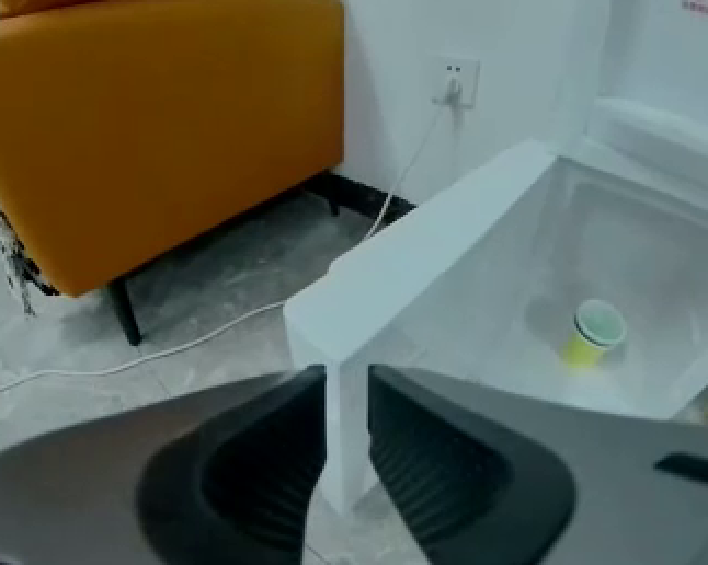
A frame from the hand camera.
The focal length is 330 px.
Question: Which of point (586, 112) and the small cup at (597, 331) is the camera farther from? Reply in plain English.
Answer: Between point (586, 112) and the small cup at (597, 331), the object deeper in the scene is the small cup at (597, 331).

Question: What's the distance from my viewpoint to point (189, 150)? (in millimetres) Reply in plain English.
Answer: The estimated depth of point (189, 150) from the camera is 449 millimetres.

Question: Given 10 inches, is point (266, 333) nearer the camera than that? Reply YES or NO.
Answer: NO

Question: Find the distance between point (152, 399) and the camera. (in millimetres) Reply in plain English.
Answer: The z-distance from the camera to point (152, 399) is 489 millimetres.

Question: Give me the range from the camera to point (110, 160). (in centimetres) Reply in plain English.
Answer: Along the camera's viewing axis, point (110, 160) is 36.1 centimetres out.

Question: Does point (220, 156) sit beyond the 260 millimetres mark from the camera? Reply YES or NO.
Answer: YES

